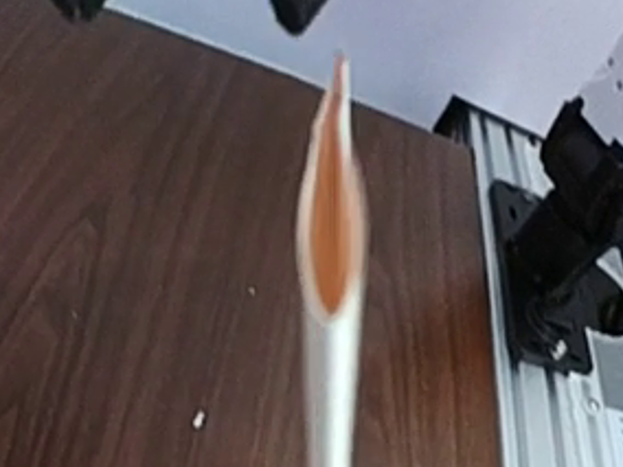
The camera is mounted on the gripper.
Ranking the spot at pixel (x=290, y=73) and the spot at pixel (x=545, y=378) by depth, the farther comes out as the spot at pixel (x=290, y=73).
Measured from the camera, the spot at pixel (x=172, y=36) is 623 mm away.
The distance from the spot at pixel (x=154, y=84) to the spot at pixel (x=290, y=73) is 180 mm.
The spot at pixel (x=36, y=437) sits 327 mm from the camera.
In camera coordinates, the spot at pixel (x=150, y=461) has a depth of 342 mm.
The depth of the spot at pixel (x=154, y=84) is 561 mm.
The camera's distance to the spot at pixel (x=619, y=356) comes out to 534 mm.
